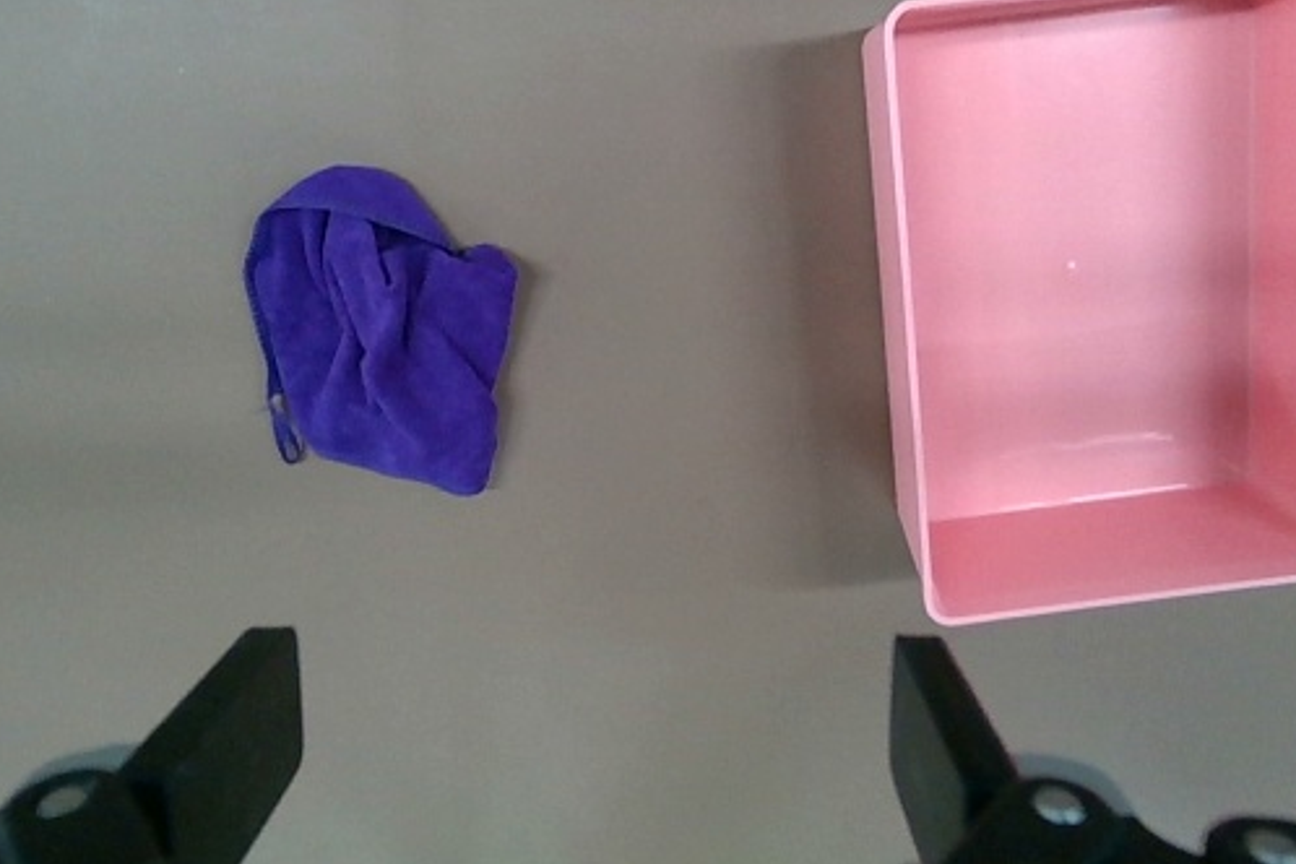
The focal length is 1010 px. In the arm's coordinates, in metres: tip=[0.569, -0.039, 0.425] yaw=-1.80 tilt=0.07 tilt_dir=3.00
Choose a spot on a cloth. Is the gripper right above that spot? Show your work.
Cloth: pixel (381, 316)
Going straight down, the gripper lands at: (641, 251)
Gap right in the image ~ -0.141 m
Gap up in the image ~ -0.028 m
Image right, in the arm's axes = (cos(yaw), sin(yaw)) = (cos(-1.80), sin(-1.80)) = (-0.227, -0.974)
Image up, in the arm's axes = (-sin(yaw), cos(yaw)) = (0.974, -0.227)
Move = gap right * image right + gap up * image up = -0.141 * (-0.227, -0.974) + (-0.028) * (0.974, -0.227) = (0.005, 0.144) m
Target = tip + move = (0.569, -0.039) + (0.005, 0.144) = (0.574, 0.105) m
Distance to move = sqrt(0.005**2 + 0.144**2) = 0.144 m
Lined up (within 0.02 m)? 0.144 >= 0.02, so no
